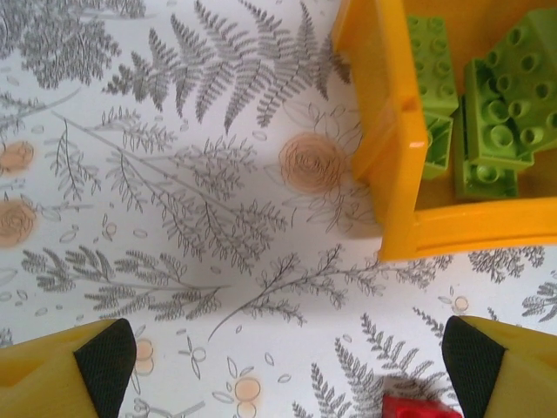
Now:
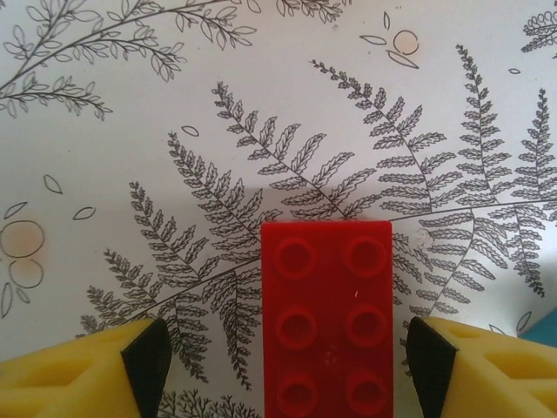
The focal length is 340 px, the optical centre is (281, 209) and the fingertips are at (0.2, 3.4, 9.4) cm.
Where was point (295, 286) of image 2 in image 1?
out of view
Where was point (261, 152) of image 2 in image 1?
[384, 355]
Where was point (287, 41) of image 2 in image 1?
[400, 296]
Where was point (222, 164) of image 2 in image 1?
[363, 358]
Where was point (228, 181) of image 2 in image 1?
[365, 369]
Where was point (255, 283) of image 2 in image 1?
out of view
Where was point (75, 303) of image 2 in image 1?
out of view
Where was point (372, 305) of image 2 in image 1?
out of view
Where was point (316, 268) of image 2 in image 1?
out of view
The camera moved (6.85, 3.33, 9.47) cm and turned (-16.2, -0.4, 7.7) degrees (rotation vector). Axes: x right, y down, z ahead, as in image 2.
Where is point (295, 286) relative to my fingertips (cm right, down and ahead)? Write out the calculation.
Same point in image 1: out of view, so can't triangulate
Depth by eye: about 8.0 cm
Right of the camera = (x - centre x) * depth / focal length = (295 - 281) * 8.0 / 340 = 0.3 cm
Down from the camera = (y - centre y) * depth / focal length = (286 - 209) * 8.0 / 340 = 1.8 cm
From the fingertips = (right, down, depth) - fingertips = (0.3, 1.8, 8.0) - (0.2, 3.4, 9.4) = (0.1, -1.6, -1.4) cm
Between the fingers? no
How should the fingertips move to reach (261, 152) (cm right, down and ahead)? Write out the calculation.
Same point in image 1: (384, 355)
Lens distortion: small
With the camera's turn undone = (384, 355) rotated by (16.2, 0.4, -7.7) degrees = (391, 238)
Parallax in x = 391 - 261 = 130 px
Pixels from centre = 391 - 281 = 110 px
Depth = (focal length * move right - pixels from centre * move ahead) / parallax = (340 * 6.85 - 110 * 9.47) / 130 = (2329 - 1041.7) / 130 = 1287.3 / 130 = 9.9 cm
Right of the camera = (x - centre x) * depth / focal length = (261 - 281) * 9.9 / 340 = -0.6 cm
Down from the camera = (y - centre y) * depth / focal length = (152 - 209) * 9.9 / 340 = -1.7 cm
From the fingertips = (right, down, depth) - fingertips = (-0.6, -1.7, 9.9) - (0.2, 3.4, 9.4) = (-0.8, -5.1, 0.5) cm
Between the fingers? no
